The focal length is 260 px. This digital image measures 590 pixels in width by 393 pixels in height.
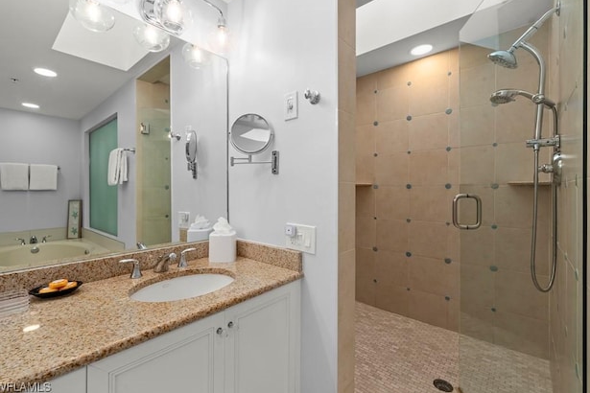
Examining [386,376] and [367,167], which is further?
[367,167]

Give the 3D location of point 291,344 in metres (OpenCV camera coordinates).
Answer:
(-0.02, 0.70, 1.24)

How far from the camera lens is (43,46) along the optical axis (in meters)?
1.08

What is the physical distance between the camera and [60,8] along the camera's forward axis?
43.2 inches

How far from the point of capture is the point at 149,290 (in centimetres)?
116

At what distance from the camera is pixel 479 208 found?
5.33 feet

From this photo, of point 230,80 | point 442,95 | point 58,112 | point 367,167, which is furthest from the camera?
point 367,167

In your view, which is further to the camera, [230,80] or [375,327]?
[375,327]

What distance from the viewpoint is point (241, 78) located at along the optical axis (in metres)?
1.59

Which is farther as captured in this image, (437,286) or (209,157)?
(437,286)

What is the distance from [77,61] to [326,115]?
1.16 m

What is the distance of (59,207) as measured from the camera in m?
1.14

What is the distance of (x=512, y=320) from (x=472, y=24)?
1.79 m

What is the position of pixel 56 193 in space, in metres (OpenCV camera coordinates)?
(-1.05, -0.02, 1.12)

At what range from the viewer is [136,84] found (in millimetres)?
1347

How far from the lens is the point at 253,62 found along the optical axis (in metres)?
1.52

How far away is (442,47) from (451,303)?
2.15 meters

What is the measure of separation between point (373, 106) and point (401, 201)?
1.00 meters

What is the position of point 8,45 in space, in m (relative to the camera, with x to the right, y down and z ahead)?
(-1.11, -0.59, 0.98)

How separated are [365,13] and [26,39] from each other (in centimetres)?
232

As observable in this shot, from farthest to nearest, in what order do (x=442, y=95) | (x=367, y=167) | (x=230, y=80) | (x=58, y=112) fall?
(x=367, y=167), (x=442, y=95), (x=230, y=80), (x=58, y=112)

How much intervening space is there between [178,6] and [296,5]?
61cm

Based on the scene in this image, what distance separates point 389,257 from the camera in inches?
102
